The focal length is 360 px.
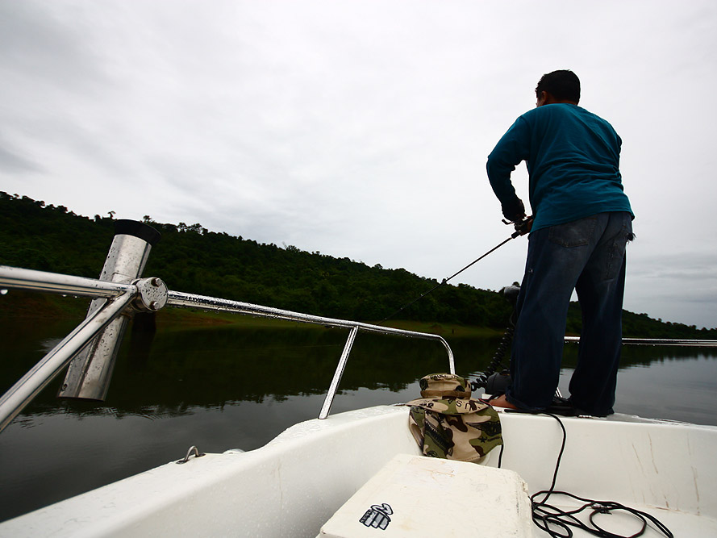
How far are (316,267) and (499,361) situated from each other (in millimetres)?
34158

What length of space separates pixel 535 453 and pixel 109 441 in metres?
4.73

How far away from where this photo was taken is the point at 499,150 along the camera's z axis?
162cm

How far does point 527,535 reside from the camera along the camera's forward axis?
0.58 meters

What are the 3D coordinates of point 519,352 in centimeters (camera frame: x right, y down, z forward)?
(64, 33, 140)

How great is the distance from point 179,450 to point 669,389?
1778 centimetres

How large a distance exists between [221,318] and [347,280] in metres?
10.6

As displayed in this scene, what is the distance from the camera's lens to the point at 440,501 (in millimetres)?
643

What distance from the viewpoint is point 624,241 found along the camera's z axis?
140 centimetres

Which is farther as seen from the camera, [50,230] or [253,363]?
[50,230]

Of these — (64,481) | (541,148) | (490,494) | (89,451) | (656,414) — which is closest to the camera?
(490,494)

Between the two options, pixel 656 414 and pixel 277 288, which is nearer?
pixel 656 414

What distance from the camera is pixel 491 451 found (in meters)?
1.22

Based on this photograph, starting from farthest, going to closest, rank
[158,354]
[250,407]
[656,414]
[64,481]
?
[158,354], [656,414], [250,407], [64,481]

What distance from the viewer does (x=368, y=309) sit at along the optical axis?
26.0 metres

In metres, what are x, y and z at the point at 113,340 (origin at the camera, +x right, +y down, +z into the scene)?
(-0.43, 0.13, 0.65)

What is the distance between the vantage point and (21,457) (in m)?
3.69

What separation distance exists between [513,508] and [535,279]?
3.12 ft

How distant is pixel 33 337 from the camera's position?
39.8 feet

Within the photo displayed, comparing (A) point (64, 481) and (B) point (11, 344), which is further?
(B) point (11, 344)

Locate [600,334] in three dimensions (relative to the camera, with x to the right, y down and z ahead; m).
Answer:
(0.97, 0.26, 1.41)

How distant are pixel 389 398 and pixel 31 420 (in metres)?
5.50

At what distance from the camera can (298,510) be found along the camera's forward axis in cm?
72
